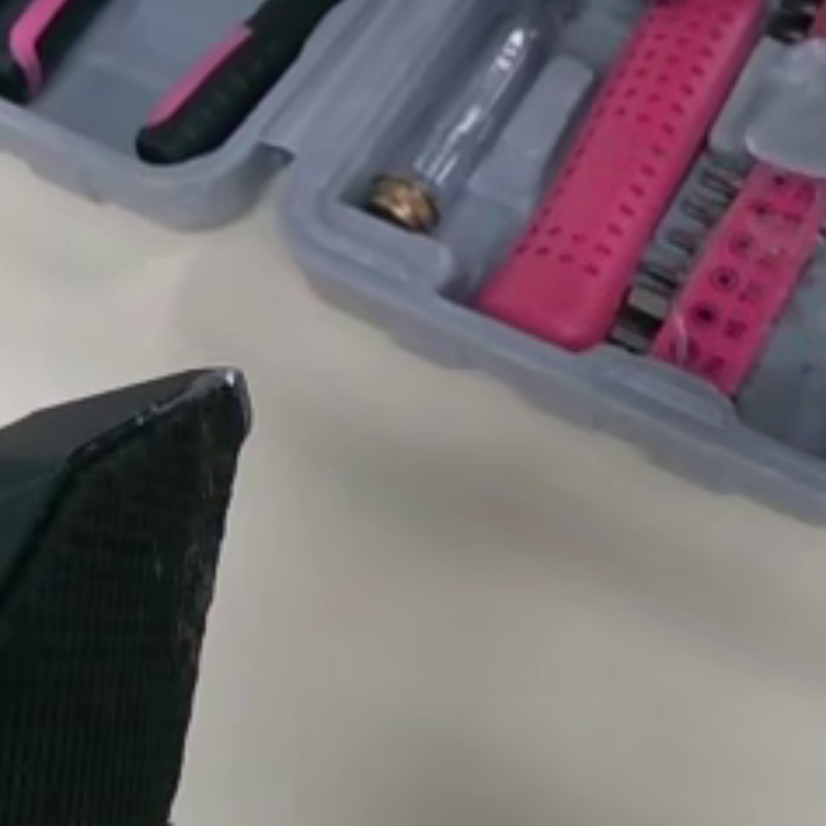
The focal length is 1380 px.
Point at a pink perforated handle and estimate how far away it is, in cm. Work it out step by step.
Pixel: (559, 287)
Endpoints: (593, 103), (696, 155)
Apparent size = √((696 − 593)² + (155 − 103)²) = 115 px
Physical size ≈ 2.1 cm
Distance from the camera = focal length × physical size ÷ apparent size = 1380 × 2.1 ÷ 115 = 25.2 cm
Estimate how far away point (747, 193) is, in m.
0.249
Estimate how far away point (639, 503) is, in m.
0.232
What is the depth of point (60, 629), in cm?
6.9
